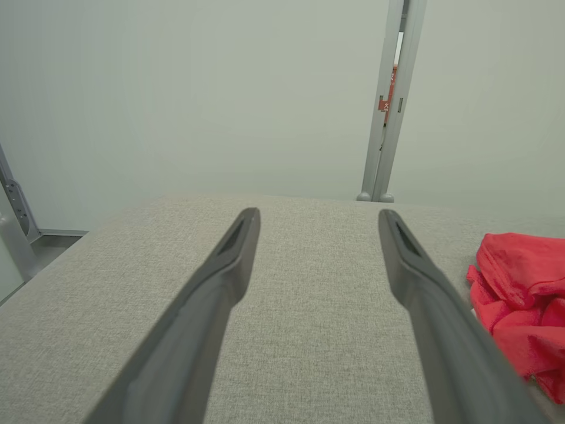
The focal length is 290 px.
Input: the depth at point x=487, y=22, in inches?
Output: The camera is 22.3 inches from point x=487, y=22.
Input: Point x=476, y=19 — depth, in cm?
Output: It's about 56.7 centimeters away.
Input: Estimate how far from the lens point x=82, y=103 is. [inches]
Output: It's roughly 28.8 inches from the lens.
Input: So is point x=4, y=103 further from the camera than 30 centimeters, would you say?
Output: yep
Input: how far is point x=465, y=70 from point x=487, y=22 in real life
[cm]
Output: About 10.5 centimeters apart.
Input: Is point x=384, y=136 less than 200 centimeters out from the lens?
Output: yep
